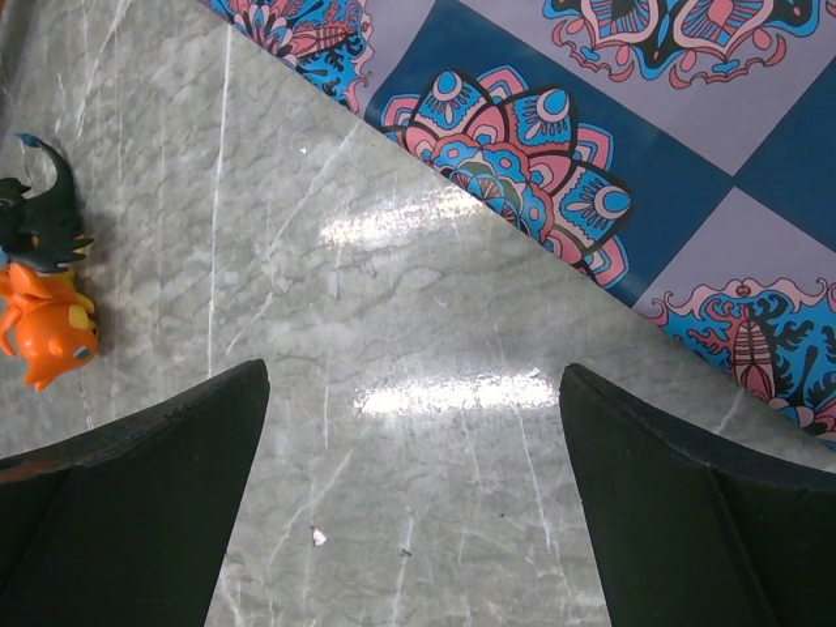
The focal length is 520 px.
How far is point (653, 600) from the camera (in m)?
0.09
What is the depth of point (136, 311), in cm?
28.6
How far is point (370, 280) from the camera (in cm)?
21.3
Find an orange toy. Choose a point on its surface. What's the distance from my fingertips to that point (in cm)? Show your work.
Where the fingertips would meet: at (409, 374), depth: about 14.9 cm
Orange toy: at (47, 314), depth: about 27.7 cm
Ahead = object depth - fingertip depth = 27.7 - 14.9 = 12.8 cm
Right of the fingertips: about -20.2 cm
Down from the fingertips: about -1.7 cm
Distance = sqrt(ahead^2 + right^2 + down^2) = sqrt(12.8^2 + (-20.2)^2 + (-1.7)^2) = 24.0 cm
